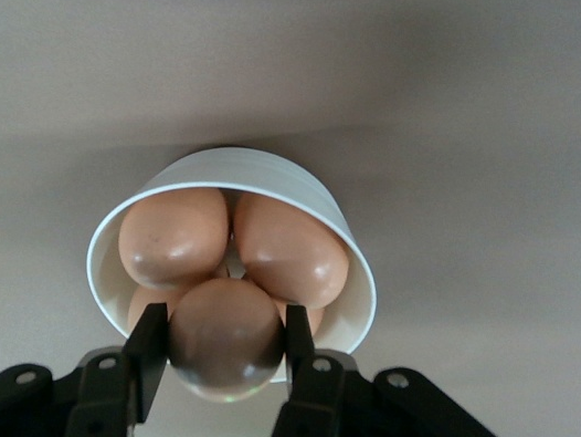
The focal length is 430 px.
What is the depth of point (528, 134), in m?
0.171
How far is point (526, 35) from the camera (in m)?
0.151
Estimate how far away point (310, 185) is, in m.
0.171
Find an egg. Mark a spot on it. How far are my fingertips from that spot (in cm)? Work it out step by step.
Where the fingertips would meet: at (228, 329), depth ≈ 16.4 cm
Egg: at (226, 336), depth ≈ 13.5 cm
Forward = object depth − fingertip depth = 13.5 − 16.4 = -2.9 cm
Right of the fingertips ≈ 0.1 cm
Down from the fingertips ≈ -0.8 cm
Straight-line distance = √(forward² + right² + down²) = √((-2.9)² + 0.1² + (-0.8)²) = 3.0 cm
